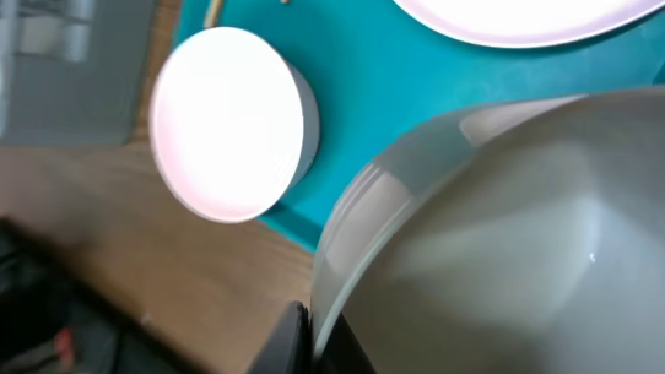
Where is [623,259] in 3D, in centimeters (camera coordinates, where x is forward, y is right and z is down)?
(12.9, 9.1, 2.2)

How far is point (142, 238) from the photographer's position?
1.186ft

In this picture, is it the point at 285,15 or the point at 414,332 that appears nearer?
the point at 414,332

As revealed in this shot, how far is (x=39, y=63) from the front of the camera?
0.855 ft

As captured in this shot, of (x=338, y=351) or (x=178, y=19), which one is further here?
(x=178, y=19)

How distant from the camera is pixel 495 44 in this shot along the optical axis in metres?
0.201

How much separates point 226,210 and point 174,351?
0.620 feet

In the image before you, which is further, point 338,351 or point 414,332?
point 414,332

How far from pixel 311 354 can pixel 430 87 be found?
0.641 ft

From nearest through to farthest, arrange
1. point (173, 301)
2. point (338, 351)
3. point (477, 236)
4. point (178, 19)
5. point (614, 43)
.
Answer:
point (338, 351)
point (477, 236)
point (614, 43)
point (178, 19)
point (173, 301)

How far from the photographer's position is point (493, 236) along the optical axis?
0.435ft

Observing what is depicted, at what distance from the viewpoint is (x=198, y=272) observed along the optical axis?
338 millimetres

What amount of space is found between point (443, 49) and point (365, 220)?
0.569ft

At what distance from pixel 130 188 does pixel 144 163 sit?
31mm

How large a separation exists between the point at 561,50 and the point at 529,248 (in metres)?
0.126

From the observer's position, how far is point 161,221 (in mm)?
348

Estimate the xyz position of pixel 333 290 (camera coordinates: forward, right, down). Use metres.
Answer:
(0.079, 0.000, 0.020)

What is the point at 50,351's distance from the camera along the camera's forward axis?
38.7cm

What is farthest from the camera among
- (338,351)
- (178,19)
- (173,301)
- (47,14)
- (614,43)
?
(173,301)

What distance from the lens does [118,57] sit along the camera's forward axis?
307mm

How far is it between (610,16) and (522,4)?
0.129 ft

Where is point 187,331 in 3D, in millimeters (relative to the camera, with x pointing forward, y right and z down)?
(354, -131, 131)

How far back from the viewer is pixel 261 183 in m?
0.256
